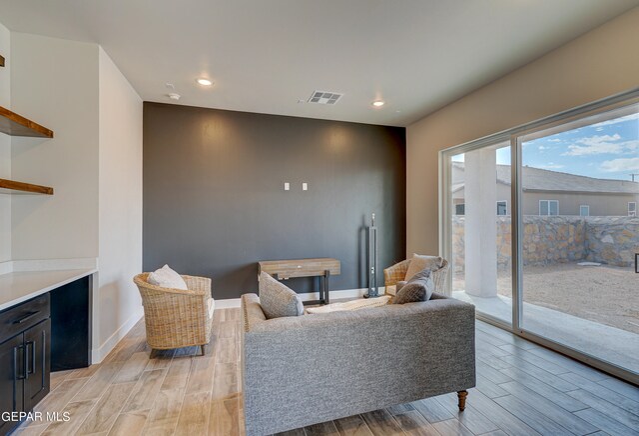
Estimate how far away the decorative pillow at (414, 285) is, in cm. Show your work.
Endpoints: (397, 286), (433, 286)
Real size: about 24.4 cm
Size in the image = 433 - 397 = 36 px
Focal length: about 300 px
Distance from the camera = focal length * real size / size in the image = 300 * 24.4 / 36 = 203.3 cm
